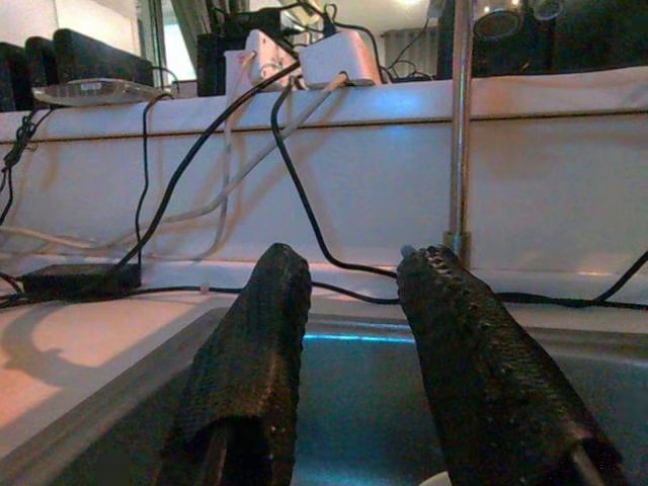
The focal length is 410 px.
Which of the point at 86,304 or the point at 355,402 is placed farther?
the point at 86,304

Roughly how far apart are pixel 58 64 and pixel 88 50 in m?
0.047

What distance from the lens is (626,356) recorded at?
0.350 meters

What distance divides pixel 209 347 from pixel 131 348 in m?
0.375

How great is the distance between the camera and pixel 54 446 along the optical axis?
26.0 centimetres

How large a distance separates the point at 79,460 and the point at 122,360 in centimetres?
11.8

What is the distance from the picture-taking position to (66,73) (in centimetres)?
58.4

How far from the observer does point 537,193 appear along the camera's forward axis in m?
0.429

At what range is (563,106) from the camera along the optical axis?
38.6 centimetres

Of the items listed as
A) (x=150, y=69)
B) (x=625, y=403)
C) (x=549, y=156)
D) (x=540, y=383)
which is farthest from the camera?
(x=150, y=69)

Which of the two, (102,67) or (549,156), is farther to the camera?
(102,67)

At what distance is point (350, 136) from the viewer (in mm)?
452

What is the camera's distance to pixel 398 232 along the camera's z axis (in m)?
0.465

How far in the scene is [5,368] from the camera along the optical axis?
0.358 m

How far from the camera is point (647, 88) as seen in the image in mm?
370

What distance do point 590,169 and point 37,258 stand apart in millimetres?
721

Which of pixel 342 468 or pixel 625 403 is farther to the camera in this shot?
pixel 342 468

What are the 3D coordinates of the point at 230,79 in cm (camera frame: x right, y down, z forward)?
(-12.1, -20.6, 52.5)

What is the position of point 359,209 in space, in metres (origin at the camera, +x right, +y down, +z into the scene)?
(0.041, -0.035, 0.469)

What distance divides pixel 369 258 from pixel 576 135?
0.811ft

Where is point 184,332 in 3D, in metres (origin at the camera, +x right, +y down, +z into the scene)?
(-0.143, 0.095, 0.419)

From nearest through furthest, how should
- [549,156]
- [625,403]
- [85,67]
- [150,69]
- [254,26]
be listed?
[625,403] < [549,156] < [254,26] < [85,67] < [150,69]

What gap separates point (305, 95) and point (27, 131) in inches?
14.83
